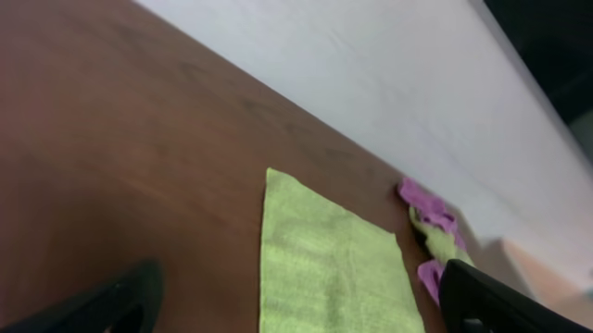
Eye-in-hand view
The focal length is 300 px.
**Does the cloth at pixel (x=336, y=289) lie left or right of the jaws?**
right

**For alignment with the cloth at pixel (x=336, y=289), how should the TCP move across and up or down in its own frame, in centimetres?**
4.9 centimetres to the right / 23.7 centimetres down

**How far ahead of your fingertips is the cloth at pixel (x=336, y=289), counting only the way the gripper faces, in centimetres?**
20.4 centimetres

